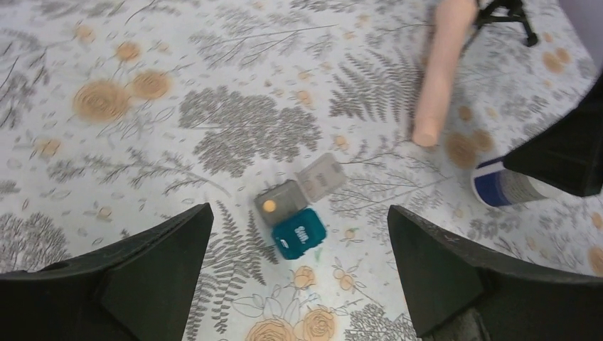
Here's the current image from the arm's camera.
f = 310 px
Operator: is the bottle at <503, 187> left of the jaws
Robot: No.
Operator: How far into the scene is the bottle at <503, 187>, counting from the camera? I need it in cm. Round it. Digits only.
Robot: 30
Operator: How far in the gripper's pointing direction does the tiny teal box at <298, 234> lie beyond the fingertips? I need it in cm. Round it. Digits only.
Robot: 4
